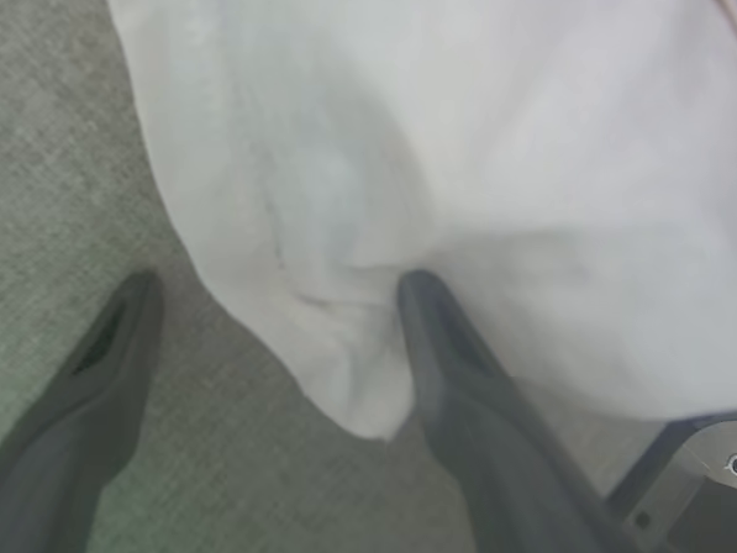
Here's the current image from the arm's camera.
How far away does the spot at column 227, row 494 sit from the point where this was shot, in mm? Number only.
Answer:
98
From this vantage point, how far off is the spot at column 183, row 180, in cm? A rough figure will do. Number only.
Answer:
9
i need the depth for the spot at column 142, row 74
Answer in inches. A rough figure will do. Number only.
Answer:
3
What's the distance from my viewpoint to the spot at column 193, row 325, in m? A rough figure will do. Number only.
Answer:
0.09
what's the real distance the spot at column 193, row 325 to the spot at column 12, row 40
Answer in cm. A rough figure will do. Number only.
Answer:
5
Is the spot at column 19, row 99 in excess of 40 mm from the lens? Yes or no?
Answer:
Yes
